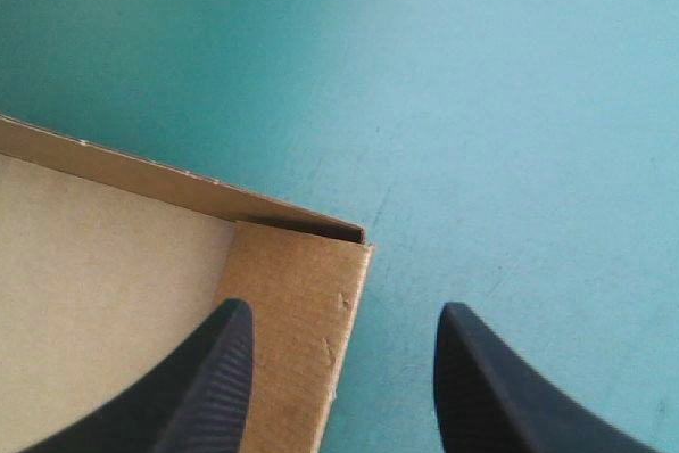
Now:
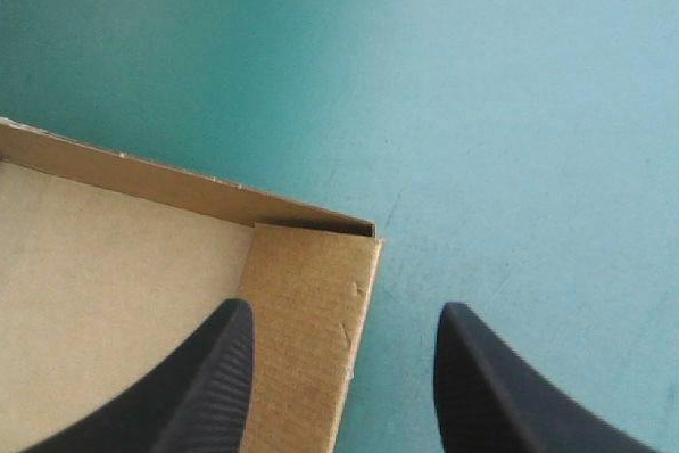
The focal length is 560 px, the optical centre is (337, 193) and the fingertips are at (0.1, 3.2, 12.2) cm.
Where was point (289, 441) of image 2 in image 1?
out of view
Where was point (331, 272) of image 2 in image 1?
[316, 280]
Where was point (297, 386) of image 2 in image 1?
[276, 404]
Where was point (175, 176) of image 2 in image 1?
[146, 168]
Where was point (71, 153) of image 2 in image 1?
[29, 137]
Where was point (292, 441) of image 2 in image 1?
out of view
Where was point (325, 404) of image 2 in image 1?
[305, 426]
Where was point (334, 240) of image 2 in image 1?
[320, 245]
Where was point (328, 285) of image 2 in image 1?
[312, 294]
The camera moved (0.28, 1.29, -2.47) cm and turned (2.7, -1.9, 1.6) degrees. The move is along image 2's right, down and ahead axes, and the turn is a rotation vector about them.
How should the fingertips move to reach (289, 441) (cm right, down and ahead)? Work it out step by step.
Match in image 1: out of view, so can't triangulate
Depth ~ 25.7 cm
Right of the camera = (x - centre x) * depth / focal length = (289 - 337) * 25.7 / 560 = -2.2 cm
Down from the camera = (y - centre y) * depth / focal length = (441 - 193) * 25.7 / 560 = 11.4 cm
Offset = (right, down, depth) - fingertips = (-2.2, 11.4, 25.7) - (0.1, 3.2, 12.2) = (-2.3, 8.2, 13.5) cm
Between the fingers? no
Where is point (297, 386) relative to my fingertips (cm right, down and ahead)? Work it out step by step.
Match in image 1: (276, 404)
Lens distortion: small
With the camera's turn undone = (276, 404) rotated by (-2.7, 1.9, -1.6) degrees = (300, 435)
Shift in y = 435 - 386 = 49 px
Pixels from centre = 435 - 193 = 242 px
Depth = (focal length * move down - pixels from centre * move ahead) / shift = (560 * 1.29 - 242 * (-2.47)) / 49 = (722.4 - (-597.74)) / 49 = 1320.14 / 49 = 26.9 cm
Right of the camera = (x - centre x) * depth / focal length = (297 - 337) * 26.9 / 560 = -1.9 cm
Down from the camera = (y - centre y) * depth / focal length = (386 - 193) * 26.9 / 560 = 9.3 cm
Offset = (right, down, depth) - fingertips = (-1.9, 9.3, 26.9) - (0.1, 3.2, 12.2) = (-2.0, 6.1, 14.7) cm
Between the fingers? no
